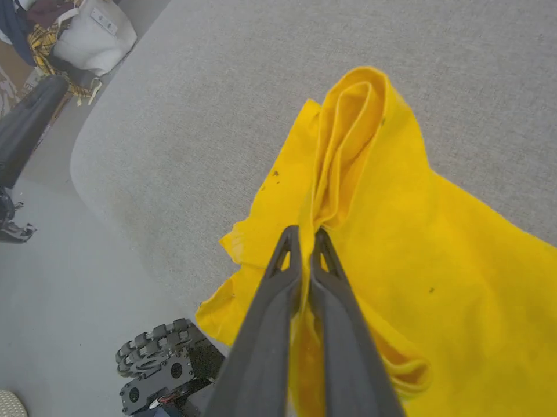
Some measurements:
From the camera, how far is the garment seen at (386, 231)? 16.2 cm
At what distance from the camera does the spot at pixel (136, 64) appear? 44.1 cm
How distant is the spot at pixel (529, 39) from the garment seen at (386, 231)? 18.3 cm
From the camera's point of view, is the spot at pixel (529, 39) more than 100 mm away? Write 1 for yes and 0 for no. 1
